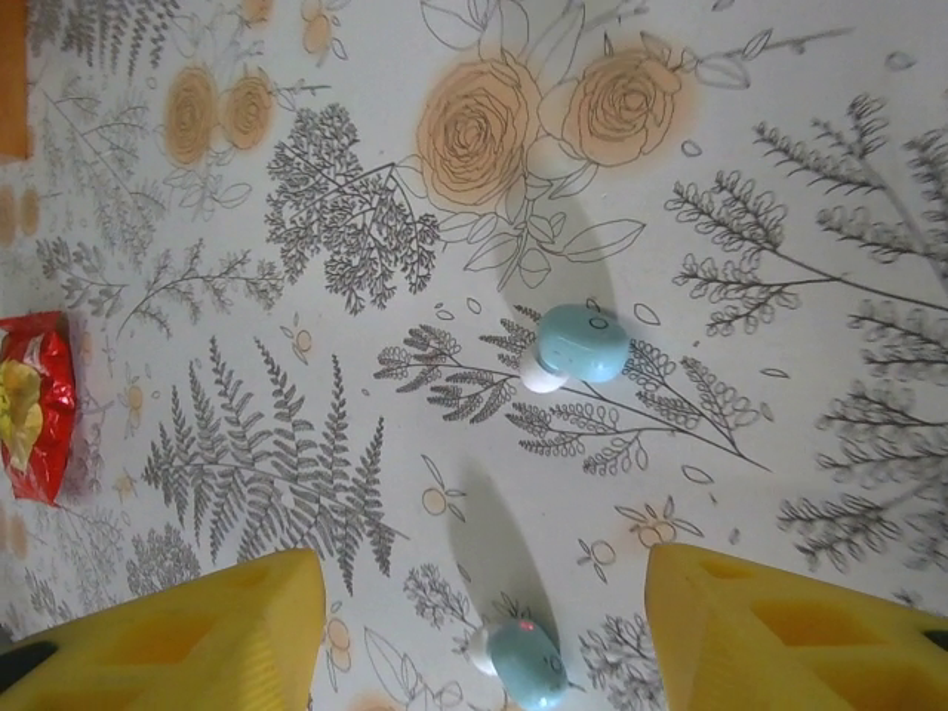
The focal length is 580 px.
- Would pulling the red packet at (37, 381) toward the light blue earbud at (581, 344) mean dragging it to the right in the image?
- Yes
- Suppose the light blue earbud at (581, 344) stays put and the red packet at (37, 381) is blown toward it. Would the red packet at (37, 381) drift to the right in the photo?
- Yes
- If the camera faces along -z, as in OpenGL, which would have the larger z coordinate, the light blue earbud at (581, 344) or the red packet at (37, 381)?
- The light blue earbud
